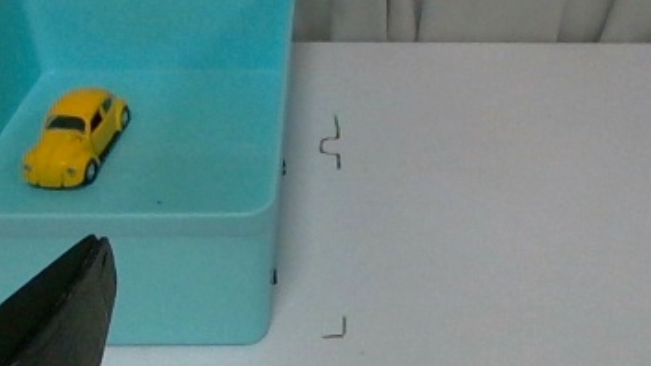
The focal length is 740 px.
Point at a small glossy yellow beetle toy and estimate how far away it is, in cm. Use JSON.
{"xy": [76, 137], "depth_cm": 48.9}
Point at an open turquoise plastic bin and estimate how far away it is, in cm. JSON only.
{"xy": [243, 12], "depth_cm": 61.1}
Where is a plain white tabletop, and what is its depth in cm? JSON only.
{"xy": [576, 243], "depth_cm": 47.7}
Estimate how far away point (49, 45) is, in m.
0.623
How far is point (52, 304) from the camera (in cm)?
8.3
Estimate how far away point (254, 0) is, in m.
0.605
